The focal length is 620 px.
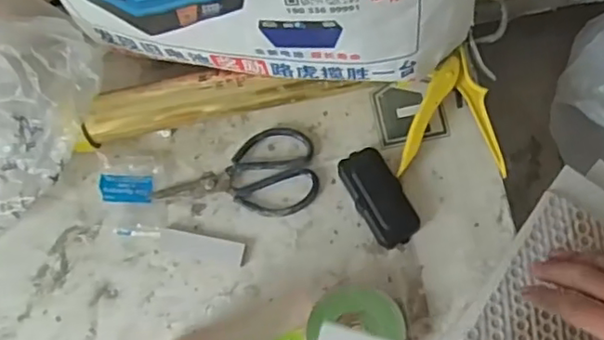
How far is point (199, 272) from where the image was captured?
26.58 inches

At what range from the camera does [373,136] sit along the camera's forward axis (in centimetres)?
69.4

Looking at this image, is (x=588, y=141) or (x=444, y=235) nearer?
(x=444, y=235)

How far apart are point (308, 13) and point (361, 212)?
0.23 m

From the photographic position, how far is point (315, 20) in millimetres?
529

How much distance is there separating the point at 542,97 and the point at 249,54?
0.44 m

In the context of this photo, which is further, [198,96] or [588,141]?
[588,141]

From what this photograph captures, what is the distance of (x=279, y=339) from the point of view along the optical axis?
25.23 inches

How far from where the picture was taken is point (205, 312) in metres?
0.67

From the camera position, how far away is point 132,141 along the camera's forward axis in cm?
71.9

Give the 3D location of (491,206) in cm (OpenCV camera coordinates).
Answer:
(20.8, 4.0, 65.3)

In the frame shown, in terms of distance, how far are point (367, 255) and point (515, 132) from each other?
314 millimetres

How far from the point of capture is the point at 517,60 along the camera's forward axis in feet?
2.71

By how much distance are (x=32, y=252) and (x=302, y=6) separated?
41.0 centimetres

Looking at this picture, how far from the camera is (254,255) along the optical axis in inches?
26.49

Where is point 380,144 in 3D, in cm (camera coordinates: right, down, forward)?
(9.1, -2.8, 68.9)

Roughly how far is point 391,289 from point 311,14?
11.67 inches

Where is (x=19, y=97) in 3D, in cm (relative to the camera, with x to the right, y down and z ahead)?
(-27.5, -7.1, 66.0)

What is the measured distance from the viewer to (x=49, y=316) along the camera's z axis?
0.69 metres

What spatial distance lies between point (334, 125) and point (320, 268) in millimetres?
159
